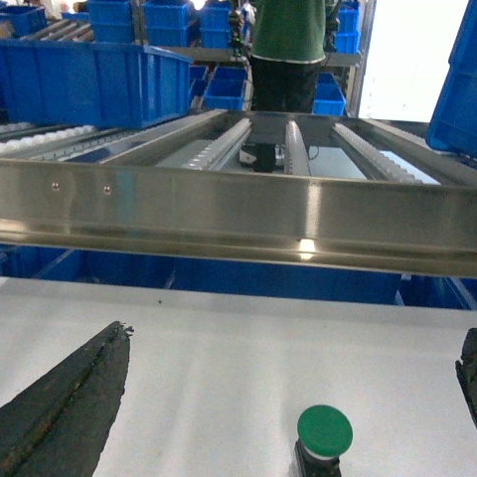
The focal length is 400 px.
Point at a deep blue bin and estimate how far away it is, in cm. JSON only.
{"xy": [105, 84], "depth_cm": 87.9}
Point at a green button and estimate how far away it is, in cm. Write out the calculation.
Location: (324, 427)
Edges: (305, 411), (344, 450)
Size in the image = √((344 - 305)² + (450 - 411)²) = 55 px
True size ≈ 3.5 cm
Distance = focal length · true size / size in the image = 400 · 3.5 / 55 = 25.5 cm
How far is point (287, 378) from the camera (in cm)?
40.3
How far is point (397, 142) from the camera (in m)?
0.79
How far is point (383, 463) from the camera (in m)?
0.33
